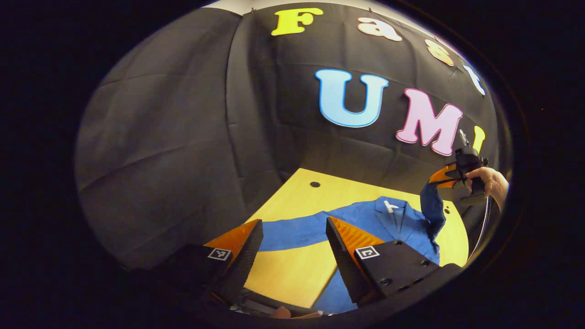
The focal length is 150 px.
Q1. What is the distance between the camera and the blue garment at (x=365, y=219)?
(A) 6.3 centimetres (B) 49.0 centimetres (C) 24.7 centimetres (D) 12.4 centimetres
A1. B

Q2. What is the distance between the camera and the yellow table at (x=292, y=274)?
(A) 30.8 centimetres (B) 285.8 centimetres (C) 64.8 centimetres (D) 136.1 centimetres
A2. A

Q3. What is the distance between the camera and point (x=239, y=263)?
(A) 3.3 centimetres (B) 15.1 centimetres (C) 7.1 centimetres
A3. C

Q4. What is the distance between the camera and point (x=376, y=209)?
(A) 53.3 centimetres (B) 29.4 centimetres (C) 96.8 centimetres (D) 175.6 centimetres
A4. A

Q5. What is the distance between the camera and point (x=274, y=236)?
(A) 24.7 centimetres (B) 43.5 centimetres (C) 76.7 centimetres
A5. B

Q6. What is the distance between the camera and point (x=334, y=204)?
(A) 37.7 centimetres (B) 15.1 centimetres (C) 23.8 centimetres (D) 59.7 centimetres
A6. D

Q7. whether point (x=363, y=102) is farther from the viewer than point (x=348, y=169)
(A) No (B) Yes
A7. A

